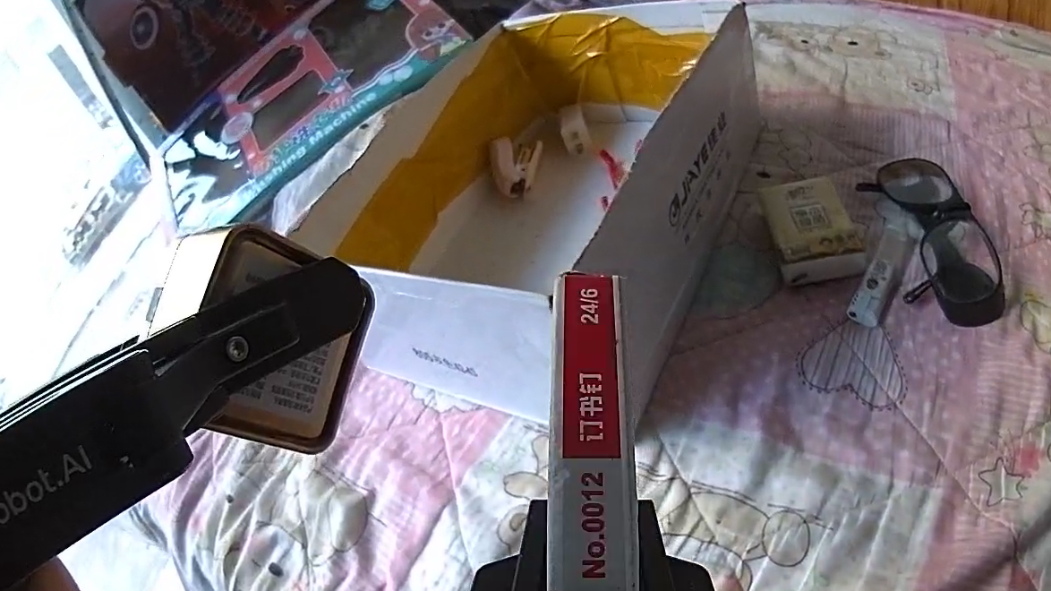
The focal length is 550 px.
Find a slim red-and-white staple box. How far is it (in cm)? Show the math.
Location: (589, 474)
Opposite edges: (551, 454), (633, 454)
Apparent span = 633 - 551 = 82 px
True span ≈ 1.4 cm
Distance from the camera = focal length × true span / apparent span = 550 × 1.4 / 82 = 9.4 cm
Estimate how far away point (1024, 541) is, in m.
0.20
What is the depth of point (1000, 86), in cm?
37.4
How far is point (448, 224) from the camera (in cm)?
44.3
